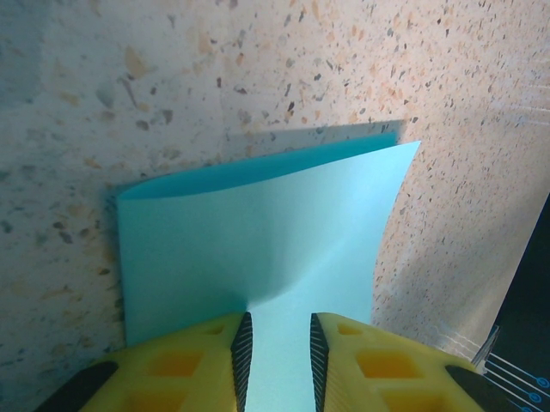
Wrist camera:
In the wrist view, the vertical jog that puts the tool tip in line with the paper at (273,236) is 26 mm up.
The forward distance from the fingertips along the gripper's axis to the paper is 7 mm.
